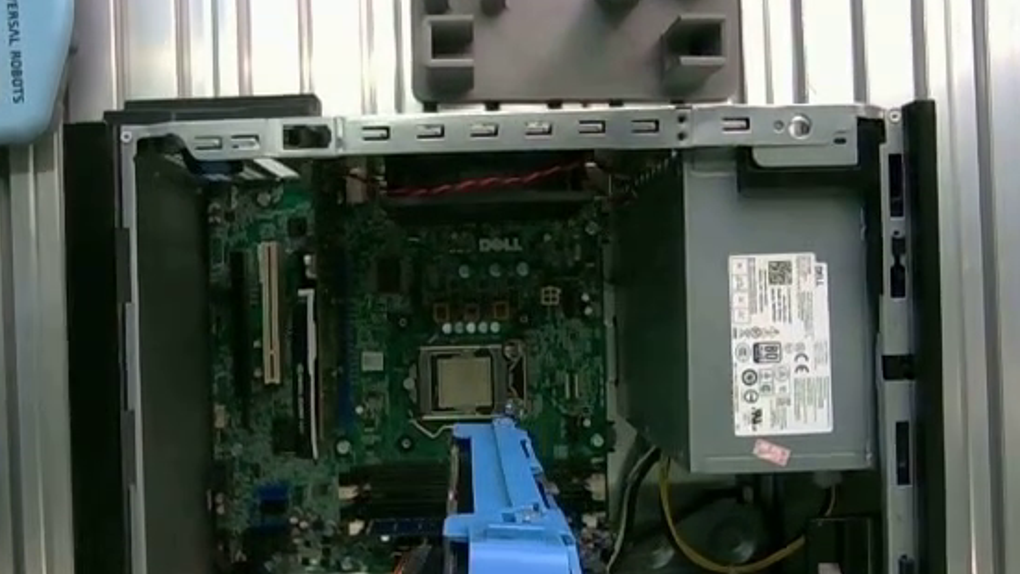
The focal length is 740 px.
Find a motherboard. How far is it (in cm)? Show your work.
Pixel: (376, 323)
Edge pixels: (212, 381), (606, 376)
Apparent size = √((606 − 212)² + (381 − 376)²) = 394 px
Physical size ≈ 24.3 cm
Distance = focal length × physical size ÷ apparent size = 740 × 24.3 ÷ 394 = 45.6 cm
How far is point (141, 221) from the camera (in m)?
0.308
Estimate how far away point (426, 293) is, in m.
0.452
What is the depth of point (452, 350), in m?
0.448
